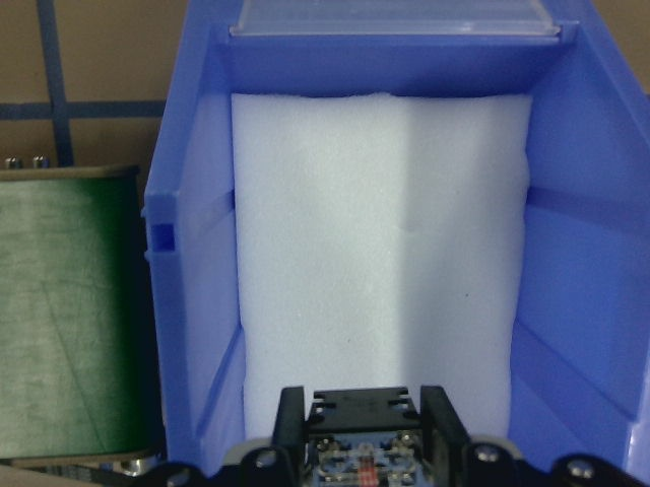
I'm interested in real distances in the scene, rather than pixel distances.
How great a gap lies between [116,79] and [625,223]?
0.931 feet

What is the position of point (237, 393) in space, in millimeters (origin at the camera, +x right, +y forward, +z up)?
(-52, 271, -86)

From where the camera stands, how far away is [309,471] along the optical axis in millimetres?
132

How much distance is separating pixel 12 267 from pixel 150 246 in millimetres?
118

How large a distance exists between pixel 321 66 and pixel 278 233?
0.10 m

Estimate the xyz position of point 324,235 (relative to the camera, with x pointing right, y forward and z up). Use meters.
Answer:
(-0.002, 0.277, 0.005)

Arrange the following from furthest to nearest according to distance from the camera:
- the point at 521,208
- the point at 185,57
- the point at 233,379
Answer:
the point at 521,208 > the point at 233,379 > the point at 185,57

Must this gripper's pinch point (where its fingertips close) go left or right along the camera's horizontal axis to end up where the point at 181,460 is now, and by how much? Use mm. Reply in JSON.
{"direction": "left", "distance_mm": 69}

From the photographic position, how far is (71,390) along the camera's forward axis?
25.1 centimetres

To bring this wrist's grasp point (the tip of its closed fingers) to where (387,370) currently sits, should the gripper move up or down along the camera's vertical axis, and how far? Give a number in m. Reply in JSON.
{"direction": "down", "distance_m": 0.022}

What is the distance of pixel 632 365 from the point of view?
0.642 ft

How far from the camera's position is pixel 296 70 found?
0.801 feet

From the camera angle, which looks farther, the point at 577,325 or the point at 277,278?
the point at 277,278

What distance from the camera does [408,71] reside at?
248 millimetres

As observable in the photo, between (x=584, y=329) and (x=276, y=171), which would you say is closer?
(x=584, y=329)

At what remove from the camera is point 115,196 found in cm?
23.2

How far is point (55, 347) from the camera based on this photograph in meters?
0.25

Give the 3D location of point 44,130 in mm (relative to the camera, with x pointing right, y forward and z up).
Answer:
(-175, 291, 70)

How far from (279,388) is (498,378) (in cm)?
13.9

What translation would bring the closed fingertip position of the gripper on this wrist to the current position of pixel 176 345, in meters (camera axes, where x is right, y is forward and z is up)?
(-0.068, 0.016, 0.020)

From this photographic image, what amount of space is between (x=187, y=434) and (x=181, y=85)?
0.461ft

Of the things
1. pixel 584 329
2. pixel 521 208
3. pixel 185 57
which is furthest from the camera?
pixel 521 208

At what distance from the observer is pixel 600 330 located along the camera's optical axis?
0.710 feet

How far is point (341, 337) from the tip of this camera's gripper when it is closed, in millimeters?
130

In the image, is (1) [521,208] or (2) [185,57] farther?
(1) [521,208]

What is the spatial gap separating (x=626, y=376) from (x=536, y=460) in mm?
103

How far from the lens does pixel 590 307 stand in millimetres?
223
